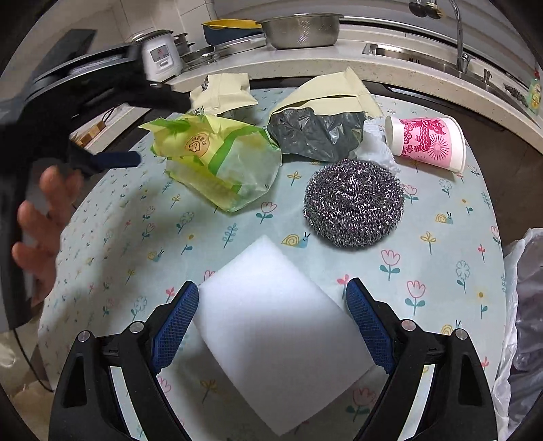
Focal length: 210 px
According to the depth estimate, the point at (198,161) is 0.163 m from the camera.
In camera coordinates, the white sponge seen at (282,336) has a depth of 0.103 m.
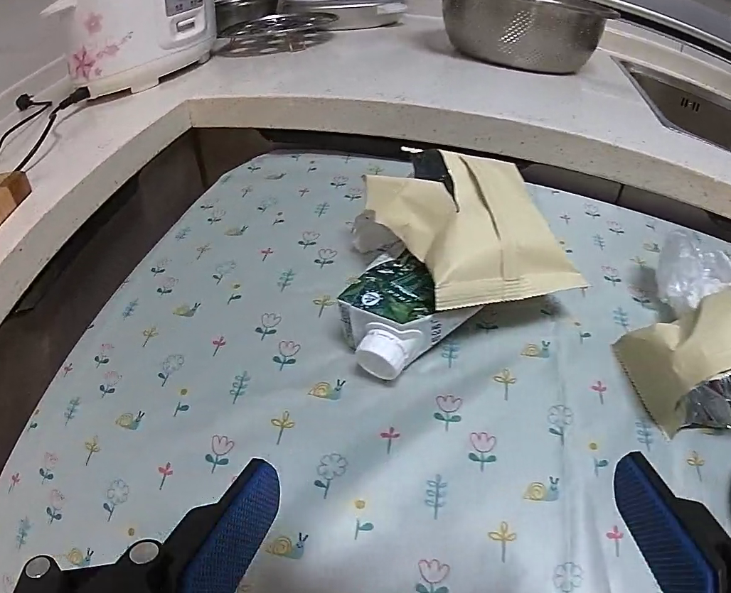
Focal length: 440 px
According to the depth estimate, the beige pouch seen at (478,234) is 0.249 m from the camera.
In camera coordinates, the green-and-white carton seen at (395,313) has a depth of 0.241 m.
